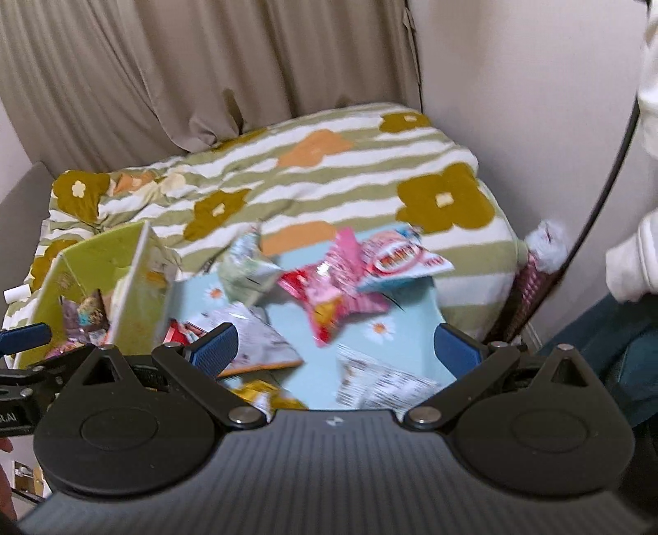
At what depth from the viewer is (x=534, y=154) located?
2.381 feet

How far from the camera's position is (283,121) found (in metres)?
1.414

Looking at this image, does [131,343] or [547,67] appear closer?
[131,343]

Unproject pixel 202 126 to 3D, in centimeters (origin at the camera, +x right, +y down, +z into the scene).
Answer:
(-62.3, -61.5, 128.3)

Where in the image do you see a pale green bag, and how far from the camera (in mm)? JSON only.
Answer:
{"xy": [247, 267], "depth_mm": 394}

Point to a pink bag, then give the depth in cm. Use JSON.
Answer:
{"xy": [329, 299], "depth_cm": 36.2}

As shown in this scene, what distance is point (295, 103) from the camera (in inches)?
55.26

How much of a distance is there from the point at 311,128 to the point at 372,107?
1.208 ft

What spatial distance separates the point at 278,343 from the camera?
34.6 cm

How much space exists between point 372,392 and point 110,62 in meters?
1.645

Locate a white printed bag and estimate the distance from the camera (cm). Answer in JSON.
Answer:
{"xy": [378, 379], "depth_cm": 26.4}

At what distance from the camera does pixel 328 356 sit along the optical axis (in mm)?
365

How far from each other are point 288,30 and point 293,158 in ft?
2.238

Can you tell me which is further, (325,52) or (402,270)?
(325,52)

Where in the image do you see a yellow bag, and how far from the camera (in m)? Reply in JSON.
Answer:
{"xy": [262, 394], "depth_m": 0.263}

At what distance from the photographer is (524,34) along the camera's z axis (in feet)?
1.763

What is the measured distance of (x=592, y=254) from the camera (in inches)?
22.82

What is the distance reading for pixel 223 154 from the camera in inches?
46.43

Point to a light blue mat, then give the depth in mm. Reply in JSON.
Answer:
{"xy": [415, 312], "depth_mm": 383}

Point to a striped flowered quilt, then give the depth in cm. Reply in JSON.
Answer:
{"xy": [329, 173], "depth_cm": 96.0}

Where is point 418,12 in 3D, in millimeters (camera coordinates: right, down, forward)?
(376, -1067, 999)

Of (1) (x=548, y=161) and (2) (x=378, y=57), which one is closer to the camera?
(1) (x=548, y=161)

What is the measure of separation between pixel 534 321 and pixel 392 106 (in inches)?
43.08
